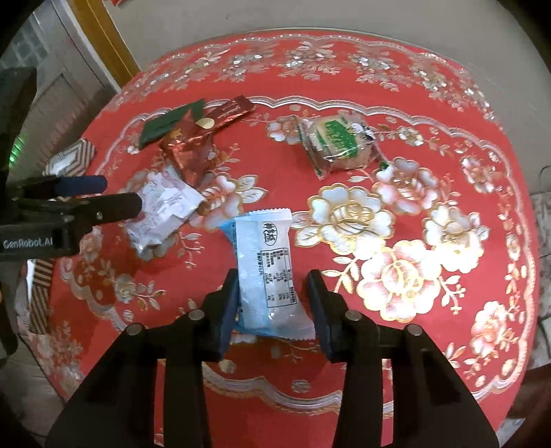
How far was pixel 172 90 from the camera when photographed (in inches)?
10.79

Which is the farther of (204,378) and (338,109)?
(338,109)

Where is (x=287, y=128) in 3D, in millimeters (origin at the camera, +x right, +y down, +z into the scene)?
(13, -93, 187)

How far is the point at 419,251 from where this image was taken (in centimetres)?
12.4

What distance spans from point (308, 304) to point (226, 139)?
16.7 cm

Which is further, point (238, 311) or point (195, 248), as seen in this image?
point (195, 248)

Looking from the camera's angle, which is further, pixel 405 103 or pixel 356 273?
pixel 405 103

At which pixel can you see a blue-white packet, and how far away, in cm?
(265, 269), 11.1 cm

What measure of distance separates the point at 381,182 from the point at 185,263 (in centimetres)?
16.5

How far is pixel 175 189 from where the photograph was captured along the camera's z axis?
0.529ft

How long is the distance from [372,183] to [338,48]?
0.959ft

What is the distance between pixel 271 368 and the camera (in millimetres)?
113

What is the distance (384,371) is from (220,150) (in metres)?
0.226

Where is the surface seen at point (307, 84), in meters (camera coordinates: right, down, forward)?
(0.041, -0.171, 0.214)

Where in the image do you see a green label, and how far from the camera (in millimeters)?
[336, 143], 143 millimeters

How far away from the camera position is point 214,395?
10.8 cm

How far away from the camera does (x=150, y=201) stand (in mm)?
158

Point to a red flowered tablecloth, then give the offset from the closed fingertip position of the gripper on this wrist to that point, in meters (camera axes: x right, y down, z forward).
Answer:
[321,377], offset (0.029, 0.059, -0.024)

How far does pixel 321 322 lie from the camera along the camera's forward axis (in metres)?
0.080

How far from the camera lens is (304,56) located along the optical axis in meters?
0.252
